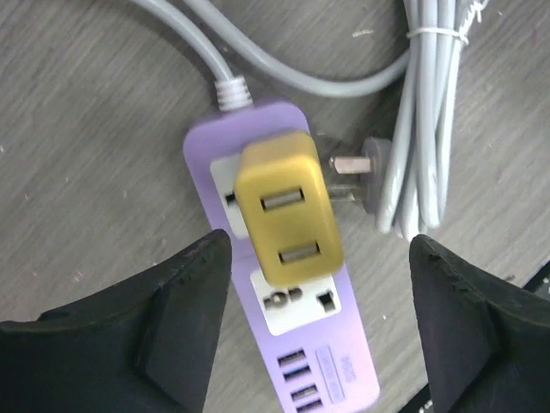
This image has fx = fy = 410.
(1) Sweeping upward from the bottom border of the picture, would the purple power strip at 315,353 be reached before the yellow plug at 279,184?
Solution: yes
(2) Scanning the photo from top to bottom, do you reach the purple power strip at 315,353 after the yellow plug at 279,184?
Solution: yes
(3) Relative to the yellow plug at 279,184, does the purple power strip at 315,353 belong to the foreground or the background of the shot?
Solution: the background
